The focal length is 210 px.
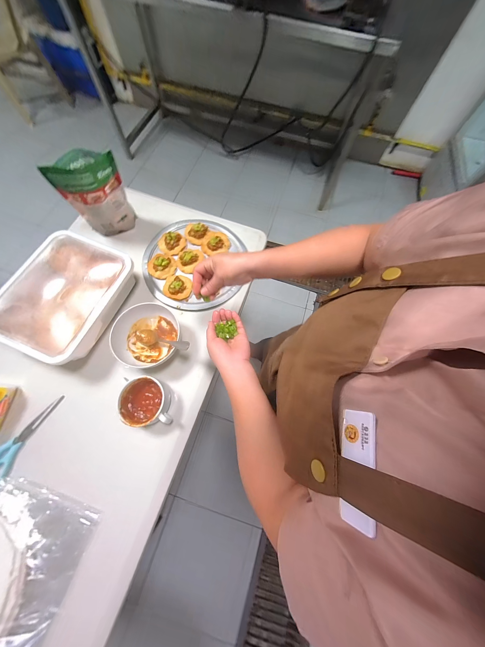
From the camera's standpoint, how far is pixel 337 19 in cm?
100.3

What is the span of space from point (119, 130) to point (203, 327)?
2.418 meters

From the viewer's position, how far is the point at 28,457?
18.68 inches

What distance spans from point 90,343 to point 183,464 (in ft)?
3.236

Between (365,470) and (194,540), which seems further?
(194,540)

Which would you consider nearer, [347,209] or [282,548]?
[282,548]

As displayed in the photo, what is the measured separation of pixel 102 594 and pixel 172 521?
31.47 inches

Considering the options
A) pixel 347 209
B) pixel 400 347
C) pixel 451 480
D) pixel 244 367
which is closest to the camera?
pixel 451 480

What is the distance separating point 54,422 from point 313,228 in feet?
6.992

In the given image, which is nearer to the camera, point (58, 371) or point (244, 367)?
point (244, 367)

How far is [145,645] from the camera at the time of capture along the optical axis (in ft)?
3.093

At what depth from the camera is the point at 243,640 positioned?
1.010 m

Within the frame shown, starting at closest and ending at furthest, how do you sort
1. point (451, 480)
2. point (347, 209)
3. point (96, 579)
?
point (451, 480) < point (96, 579) < point (347, 209)

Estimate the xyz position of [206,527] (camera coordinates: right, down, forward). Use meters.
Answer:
(-0.187, 1.054, 1.098)

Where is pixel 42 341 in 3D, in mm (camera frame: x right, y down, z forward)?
(-449, 40, 478)

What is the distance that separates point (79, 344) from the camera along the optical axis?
507 mm

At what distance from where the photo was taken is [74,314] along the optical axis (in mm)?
506

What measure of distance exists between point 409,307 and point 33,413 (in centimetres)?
76.2

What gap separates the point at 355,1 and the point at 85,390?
2.063 meters

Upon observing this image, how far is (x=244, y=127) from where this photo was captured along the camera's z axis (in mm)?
2182

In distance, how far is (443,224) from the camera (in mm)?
200

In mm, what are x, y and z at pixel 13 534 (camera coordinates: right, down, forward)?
(-451, 414, 419)

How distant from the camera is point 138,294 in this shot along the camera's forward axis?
0.608 meters
